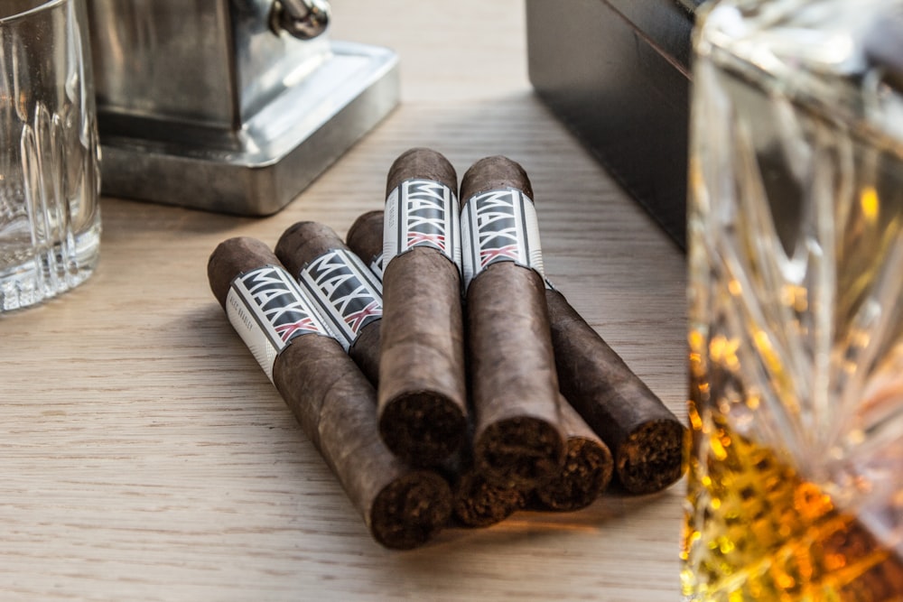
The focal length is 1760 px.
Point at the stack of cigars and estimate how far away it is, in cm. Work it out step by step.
Location: (442, 357)
Edge pixels: (229, 238), (656, 491)
Size in the image = √((656 - 229)² + (491 - 238)²) = 496 px
Physical size ≈ 14.3 cm
Depth = focal length × physical size / size in the image = 1760 × 14.3 / 496 = 50.7 cm
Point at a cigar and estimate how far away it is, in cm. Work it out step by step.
Location: (509, 329)
Edge pixels: (493, 159), (523, 486)
Size in the image = √((523 - 493)² + (486 - 159)²) = 328 px
Physical size ≈ 9.3 cm
Depth = focal length × physical size / size in the image = 1760 × 9.3 / 328 = 49.9 cm
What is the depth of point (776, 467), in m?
0.44
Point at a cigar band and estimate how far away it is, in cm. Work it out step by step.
Location: (270, 313)
Edge pixels: (244, 273), (290, 342)
Size in the image = √((290 - 244)² + (342 - 273)²) = 83 px
Physical size ≈ 2.7 cm
Depth = focal length × physical size / size in the image = 1760 × 2.7 / 83 = 57.3 cm
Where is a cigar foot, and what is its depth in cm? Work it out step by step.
Location: (519, 452)
Edge pixels: (475, 455), (564, 449)
Size in the image = √((564 - 475)² + (455 - 449)²) = 89 px
Physical size ≈ 2.4 cm
Depth = focal length × physical size / size in the image = 1760 × 2.4 / 89 = 47.5 cm
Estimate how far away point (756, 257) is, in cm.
42.5
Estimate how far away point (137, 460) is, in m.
0.54
